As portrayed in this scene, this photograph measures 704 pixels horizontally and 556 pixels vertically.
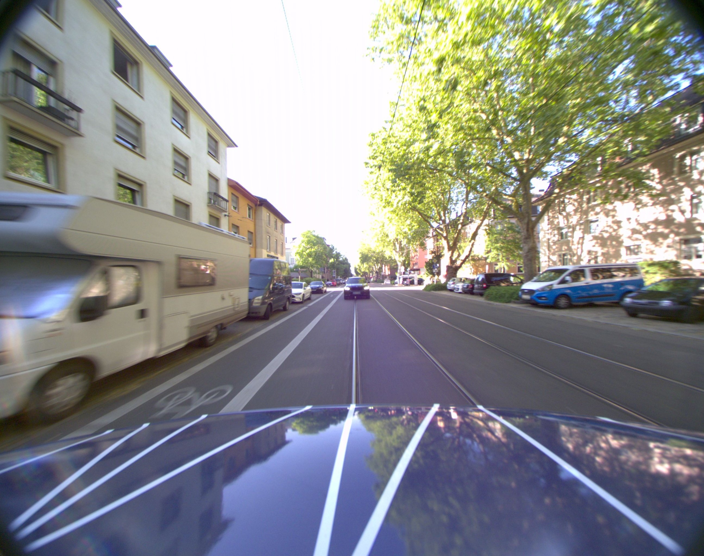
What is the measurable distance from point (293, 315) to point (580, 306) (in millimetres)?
13359

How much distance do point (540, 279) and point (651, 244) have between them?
14732 mm

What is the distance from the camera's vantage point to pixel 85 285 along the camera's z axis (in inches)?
129

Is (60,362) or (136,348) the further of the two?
(136,348)

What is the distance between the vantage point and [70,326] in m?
3.01

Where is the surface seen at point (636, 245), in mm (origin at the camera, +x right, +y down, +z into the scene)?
(22441, -2796, 19601)

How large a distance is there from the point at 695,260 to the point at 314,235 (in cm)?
5672

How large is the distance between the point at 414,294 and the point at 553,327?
53.0 ft

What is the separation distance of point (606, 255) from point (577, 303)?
16.7 metres

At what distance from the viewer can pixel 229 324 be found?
685 cm

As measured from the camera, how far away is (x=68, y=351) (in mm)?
3007

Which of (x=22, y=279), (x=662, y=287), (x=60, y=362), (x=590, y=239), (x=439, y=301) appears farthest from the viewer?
(x=590, y=239)

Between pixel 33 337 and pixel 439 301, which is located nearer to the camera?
pixel 33 337

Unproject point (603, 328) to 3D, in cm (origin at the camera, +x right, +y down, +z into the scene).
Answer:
(834, 160, 824)

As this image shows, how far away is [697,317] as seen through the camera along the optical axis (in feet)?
25.0

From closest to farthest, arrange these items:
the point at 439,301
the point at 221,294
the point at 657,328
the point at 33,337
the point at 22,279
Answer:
the point at 33,337 → the point at 22,279 → the point at 221,294 → the point at 657,328 → the point at 439,301

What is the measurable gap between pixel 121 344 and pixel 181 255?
1.79 metres

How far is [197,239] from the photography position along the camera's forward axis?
5.25 m

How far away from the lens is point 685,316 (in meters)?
7.45

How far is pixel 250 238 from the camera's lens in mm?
25973

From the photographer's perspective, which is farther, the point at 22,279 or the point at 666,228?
the point at 666,228

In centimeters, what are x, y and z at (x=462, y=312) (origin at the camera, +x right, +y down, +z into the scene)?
(510, 149, 1151)

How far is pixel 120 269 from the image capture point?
11.6 ft
